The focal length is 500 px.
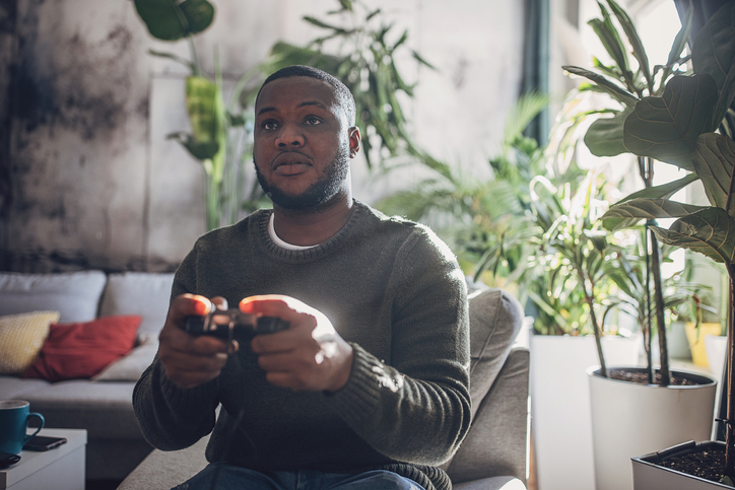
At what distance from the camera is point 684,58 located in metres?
1.07

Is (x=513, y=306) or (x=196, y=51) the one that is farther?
(x=196, y=51)

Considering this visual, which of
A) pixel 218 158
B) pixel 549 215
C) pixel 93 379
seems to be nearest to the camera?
pixel 549 215

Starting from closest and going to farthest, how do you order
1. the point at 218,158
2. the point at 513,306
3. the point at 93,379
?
the point at 513,306 → the point at 93,379 → the point at 218,158

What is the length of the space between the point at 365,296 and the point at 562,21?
282 centimetres

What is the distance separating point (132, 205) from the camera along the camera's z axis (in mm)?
3193

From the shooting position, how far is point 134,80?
319 centimetres

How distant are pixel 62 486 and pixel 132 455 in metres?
0.64

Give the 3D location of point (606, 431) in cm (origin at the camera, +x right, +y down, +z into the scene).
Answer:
(60, 47, 127)

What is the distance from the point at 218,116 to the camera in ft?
8.56

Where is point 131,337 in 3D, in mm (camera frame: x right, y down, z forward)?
(-1119, 438, 2391)

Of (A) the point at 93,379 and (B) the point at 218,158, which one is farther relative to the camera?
(B) the point at 218,158

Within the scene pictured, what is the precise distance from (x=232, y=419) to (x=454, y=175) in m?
2.44

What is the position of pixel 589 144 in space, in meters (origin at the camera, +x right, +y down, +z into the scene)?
(0.47, -0.21, 1.06)

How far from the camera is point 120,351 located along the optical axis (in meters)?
2.31

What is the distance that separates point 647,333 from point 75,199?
3.21m

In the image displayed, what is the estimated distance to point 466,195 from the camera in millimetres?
2758

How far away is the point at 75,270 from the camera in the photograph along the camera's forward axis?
10.5 feet

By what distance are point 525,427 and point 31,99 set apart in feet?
11.3

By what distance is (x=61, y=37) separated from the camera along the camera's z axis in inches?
125

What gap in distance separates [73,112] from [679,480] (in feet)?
11.6

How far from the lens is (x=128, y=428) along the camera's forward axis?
1.90 m

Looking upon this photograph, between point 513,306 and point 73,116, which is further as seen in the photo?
point 73,116
